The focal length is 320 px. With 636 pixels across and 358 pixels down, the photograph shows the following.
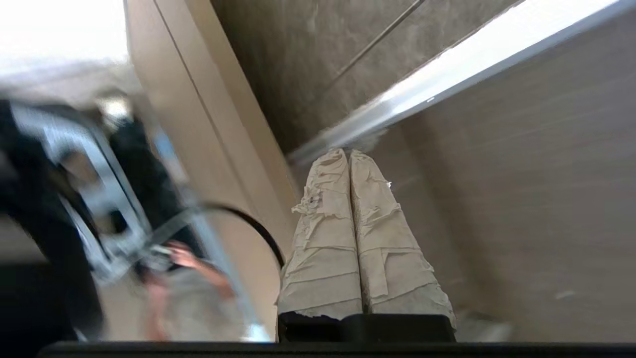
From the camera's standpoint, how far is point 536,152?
1069 mm

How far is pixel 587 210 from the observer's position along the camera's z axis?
101.2 centimetres

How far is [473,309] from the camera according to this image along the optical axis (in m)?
1.54

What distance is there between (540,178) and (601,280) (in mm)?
390

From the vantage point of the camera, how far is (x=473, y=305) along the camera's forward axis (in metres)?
1.55

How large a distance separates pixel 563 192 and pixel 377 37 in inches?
39.93

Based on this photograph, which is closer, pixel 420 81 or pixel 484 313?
pixel 420 81

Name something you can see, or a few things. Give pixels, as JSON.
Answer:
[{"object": "pale wooden side panel", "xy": [208, 125]}]

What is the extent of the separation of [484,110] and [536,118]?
0.551 ft

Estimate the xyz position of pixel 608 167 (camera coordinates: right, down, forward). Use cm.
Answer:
(84.7, -3.4, 92.5)

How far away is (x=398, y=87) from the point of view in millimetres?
406

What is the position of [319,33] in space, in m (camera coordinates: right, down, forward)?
(0.001, -0.216, 0.472)

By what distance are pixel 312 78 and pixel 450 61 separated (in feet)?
0.82

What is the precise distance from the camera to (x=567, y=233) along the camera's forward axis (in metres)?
1.09

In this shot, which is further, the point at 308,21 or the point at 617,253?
the point at 617,253

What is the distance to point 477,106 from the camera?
1.16m

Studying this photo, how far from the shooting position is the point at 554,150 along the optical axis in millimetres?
1021

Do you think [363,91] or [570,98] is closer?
[363,91]
